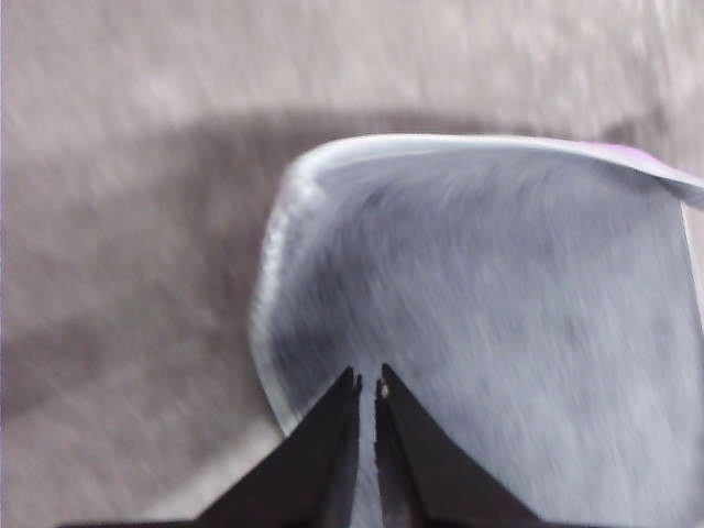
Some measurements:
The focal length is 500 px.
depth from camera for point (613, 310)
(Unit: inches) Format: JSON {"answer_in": 8.3}
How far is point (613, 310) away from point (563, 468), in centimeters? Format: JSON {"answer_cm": 6.8}
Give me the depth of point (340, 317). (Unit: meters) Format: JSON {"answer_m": 0.139}
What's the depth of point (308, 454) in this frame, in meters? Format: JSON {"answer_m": 0.083}
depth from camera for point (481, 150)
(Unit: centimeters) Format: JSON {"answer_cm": 16.4}
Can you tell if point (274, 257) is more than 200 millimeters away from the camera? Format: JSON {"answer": false}
